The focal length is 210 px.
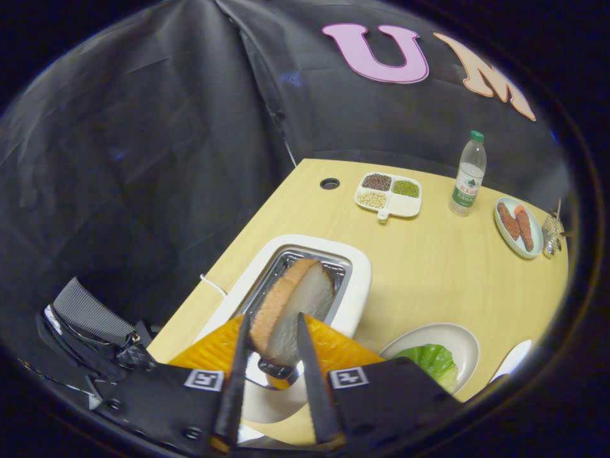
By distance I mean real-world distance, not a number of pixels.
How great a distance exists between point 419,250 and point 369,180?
264 mm

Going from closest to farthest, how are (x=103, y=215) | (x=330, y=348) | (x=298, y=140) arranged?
(x=330, y=348), (x=103, y=215), (x=298, y=140)

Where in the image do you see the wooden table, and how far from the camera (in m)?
[436, 273], 0.323 m

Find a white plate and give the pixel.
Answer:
(466,340)

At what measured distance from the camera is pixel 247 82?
0.54m

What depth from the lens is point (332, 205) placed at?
51.1 cm

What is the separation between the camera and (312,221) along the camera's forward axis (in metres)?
0.48

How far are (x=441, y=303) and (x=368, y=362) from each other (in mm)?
298

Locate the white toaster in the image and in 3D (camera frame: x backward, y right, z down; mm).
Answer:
[361, 280], at (-173, 51, 50)

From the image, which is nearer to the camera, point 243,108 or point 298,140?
point 243,108

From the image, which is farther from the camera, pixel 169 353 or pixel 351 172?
pixel 351 172

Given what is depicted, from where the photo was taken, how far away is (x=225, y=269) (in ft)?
1.31

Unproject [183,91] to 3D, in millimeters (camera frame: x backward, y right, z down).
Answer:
(-437, -363, -517)

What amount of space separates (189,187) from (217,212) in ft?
0.51

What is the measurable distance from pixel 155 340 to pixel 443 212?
2.415 feet

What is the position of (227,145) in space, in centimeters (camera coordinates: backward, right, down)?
(-62.8, -25.7, -33.4)

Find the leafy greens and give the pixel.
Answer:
(433, 361)

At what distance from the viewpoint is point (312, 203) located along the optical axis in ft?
1.74

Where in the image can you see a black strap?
(91, 313)

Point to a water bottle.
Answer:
(468, 172)

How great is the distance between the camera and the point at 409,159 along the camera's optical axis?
0.66 metres

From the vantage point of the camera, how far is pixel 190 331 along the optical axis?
12.06 inches

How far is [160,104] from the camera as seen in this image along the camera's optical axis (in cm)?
40.4
